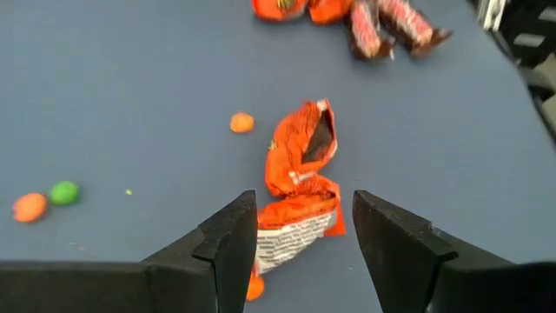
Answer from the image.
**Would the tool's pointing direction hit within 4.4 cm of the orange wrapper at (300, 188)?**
yes

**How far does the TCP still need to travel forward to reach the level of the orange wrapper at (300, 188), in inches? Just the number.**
2.3

